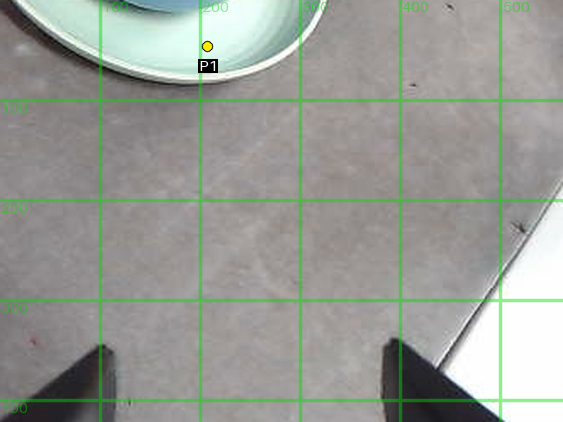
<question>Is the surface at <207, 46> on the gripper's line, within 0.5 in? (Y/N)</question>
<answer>N.</answer>
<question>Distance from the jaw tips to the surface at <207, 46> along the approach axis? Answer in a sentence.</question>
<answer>To be level with the surface at <207, 46>, the gripper must still advance 13 in.</answer>
